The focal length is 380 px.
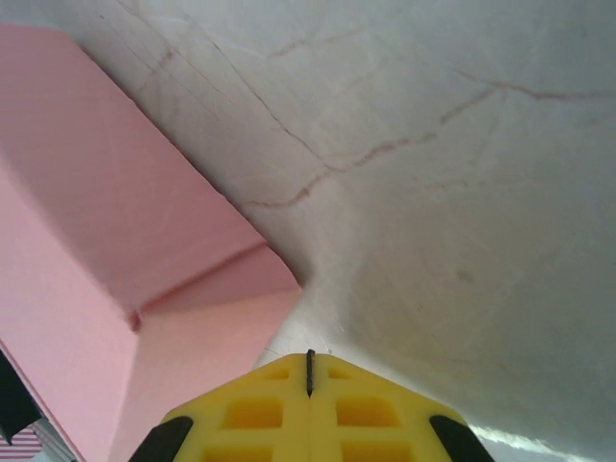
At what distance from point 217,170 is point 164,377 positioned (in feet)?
0.18

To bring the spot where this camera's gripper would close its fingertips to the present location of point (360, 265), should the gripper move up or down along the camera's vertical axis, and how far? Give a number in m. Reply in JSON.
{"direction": "up", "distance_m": 0.027}

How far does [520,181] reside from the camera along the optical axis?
62 mm

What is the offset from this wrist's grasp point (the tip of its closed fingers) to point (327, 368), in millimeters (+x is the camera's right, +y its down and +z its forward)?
(4, -6, -12)

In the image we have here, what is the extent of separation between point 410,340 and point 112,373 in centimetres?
7.0

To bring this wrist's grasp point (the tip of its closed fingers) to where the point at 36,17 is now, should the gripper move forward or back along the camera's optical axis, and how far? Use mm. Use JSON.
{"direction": "forward", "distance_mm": 44}

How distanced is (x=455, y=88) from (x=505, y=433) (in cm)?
7.2

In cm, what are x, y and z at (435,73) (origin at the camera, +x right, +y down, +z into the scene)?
(2.2, -2.7, 6.4)

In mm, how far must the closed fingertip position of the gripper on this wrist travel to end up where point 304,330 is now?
18

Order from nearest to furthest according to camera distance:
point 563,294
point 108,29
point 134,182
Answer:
point 563,294 → point 134,182 → point 108,29

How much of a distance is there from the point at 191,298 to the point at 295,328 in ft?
0.13

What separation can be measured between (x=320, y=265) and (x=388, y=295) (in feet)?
0.06

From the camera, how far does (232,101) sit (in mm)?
94

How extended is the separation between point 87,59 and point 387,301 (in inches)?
4.56

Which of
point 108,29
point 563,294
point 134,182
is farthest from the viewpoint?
point 108,29

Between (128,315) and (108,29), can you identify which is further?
(108,29)

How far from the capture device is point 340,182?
0.08 metres

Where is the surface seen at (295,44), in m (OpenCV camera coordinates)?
(-0.002, -0.039, 0.078)

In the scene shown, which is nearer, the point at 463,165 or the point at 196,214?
the point at 463,165

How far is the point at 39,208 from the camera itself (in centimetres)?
7.8

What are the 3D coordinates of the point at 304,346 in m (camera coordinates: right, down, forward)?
(0.000, 0.034, 0.112)

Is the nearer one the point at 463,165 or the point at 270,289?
the point at 463,165

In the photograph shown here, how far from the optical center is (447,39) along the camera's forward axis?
0.06m

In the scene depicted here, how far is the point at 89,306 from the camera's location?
0.08 metres

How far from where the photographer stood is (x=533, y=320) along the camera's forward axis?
68 mm

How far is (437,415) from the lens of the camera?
62mm

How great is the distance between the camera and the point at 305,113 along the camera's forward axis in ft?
0.27
